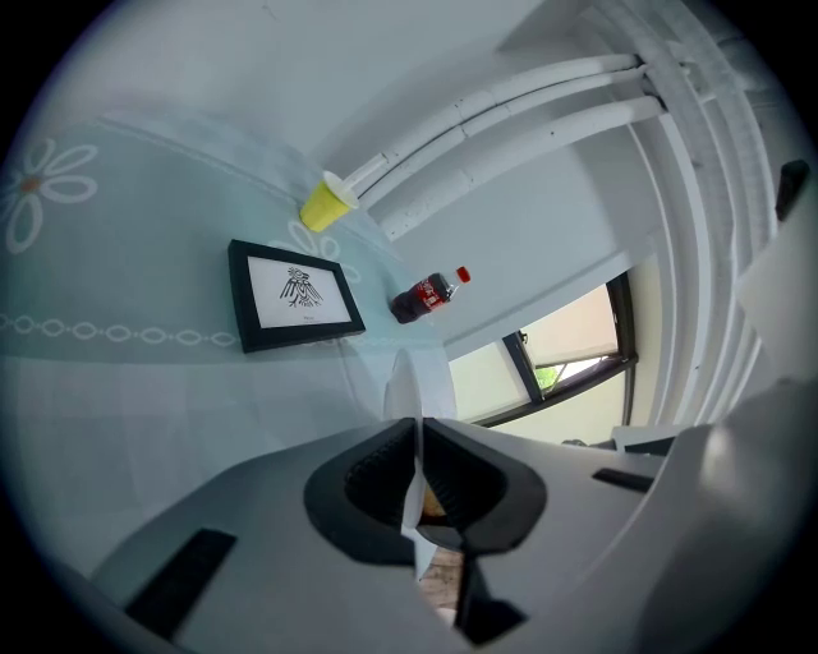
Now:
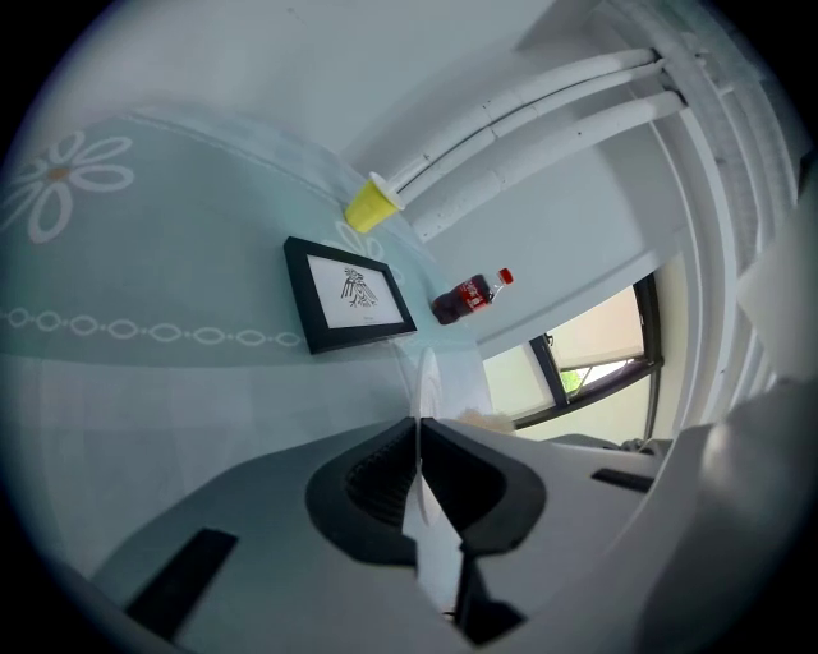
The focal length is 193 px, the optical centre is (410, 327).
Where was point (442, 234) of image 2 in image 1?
[413, 233]
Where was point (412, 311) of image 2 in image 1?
[362, 310]
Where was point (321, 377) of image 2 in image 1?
[255, 375]
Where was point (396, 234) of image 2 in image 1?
[359, 233]
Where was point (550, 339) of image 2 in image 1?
[524, 336]
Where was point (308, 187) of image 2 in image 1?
[264, 187]
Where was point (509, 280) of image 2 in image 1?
[466, 279]
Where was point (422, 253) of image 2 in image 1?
[387, 252]
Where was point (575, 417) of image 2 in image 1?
[551, 413]
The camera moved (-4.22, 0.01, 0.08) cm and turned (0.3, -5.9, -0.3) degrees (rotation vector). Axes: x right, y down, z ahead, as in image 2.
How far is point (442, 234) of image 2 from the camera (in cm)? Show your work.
Match in image 1: (413, 233)
Lens distortion: small
Corrected for the turn = (413, 233) rotated by (-0.3, 5.9, 0.3) degrees = (433, 234)
Parallax in x = 433 - 442 = -9 px, too small to triangulate
Depth ≈ 72.7 cm
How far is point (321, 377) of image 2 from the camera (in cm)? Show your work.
Match in image 1: (255, 375)
Lens distortion: too large to triangulate
Depth ≈ 14.0 cm
